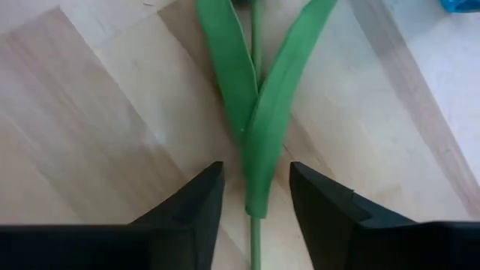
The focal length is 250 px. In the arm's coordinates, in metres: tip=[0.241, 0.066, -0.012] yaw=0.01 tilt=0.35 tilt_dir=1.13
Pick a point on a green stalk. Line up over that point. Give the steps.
Green stalk: pixel (255, 232)
Where the gripper would land: (262, 174)
Error right in the picture ≈ -0.003 m
Error up in the picture ≈ -0.027 m
Picture right, in the arm's axes = (cos(yaw), sin(yaw)) = (cos(0.01), sin(0.01)) = (1.000, 0.010)
Picture up, in the arm's axes = (-sin(yaw), cos(yaw)) = (-0.010, 1.000)
Move = error right × picture right + error up × picture up = -0.003 × (1.000, 0.010) + (-0.027) × (-0.010, 1.000) = (-0.003, -0.027) m
Goal = tip + move = (0.241, 0.066) + (-0.003, -0.027) = (0.238, 0.039) m
Distance to move = √((-0.003)² + (-0.027)²) = 0.027 m
Lined up before moving (within 0.02 m)? 0.027 ≥ 0.02, so no
